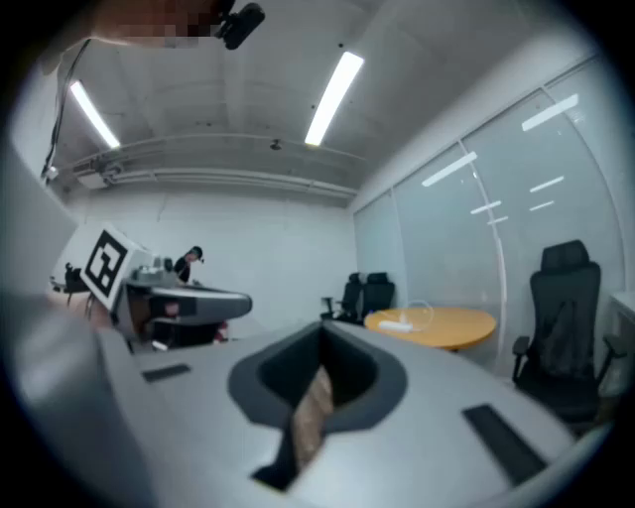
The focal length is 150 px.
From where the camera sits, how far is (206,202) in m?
2.324

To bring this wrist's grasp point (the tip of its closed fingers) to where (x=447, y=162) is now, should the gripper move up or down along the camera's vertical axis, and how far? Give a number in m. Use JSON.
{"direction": "up", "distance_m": 0.976}

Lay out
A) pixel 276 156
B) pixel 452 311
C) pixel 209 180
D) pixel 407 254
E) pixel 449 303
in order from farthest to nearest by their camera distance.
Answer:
pixel 276 156
pixel 209 180
pixel 407 254
pixel 449 303
pixel 452 311

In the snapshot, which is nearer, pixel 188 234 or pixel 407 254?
pixel 407 254

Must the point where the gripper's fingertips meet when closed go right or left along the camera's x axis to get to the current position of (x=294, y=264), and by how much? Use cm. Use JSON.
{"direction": "left", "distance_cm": 46.4}

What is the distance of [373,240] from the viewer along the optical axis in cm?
237.9

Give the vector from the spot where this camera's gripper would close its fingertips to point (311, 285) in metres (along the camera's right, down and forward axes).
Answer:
(-0.166, 0.591, 2.520)

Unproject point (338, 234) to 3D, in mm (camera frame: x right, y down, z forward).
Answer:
(366, -300, 2970)

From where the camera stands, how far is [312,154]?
2494 mm

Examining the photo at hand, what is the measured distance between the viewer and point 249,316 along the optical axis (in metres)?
2.205

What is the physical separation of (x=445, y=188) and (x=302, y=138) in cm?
242.7

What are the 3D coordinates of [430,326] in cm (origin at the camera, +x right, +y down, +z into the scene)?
(72.1, 51.1, 78.6)

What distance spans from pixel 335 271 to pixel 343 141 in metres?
2.474

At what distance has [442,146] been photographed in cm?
116.9

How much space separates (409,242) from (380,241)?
540mm

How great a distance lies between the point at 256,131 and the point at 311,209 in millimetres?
1767

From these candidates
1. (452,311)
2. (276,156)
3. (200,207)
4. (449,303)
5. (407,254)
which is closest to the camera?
(452,311)

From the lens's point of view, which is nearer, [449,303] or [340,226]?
[449,303]

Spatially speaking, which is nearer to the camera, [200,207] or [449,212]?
[449,212]

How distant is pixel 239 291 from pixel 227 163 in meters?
2.396

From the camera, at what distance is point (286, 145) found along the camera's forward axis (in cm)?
233.5

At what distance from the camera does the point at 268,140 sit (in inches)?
84.55

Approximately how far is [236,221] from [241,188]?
0.707 metres

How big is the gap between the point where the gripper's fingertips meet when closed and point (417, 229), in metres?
1.918

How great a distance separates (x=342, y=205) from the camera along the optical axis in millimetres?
3157

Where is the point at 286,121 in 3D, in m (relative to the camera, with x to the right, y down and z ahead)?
(-0.580, -2.159, 2.022)

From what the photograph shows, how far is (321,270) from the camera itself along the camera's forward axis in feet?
8.972
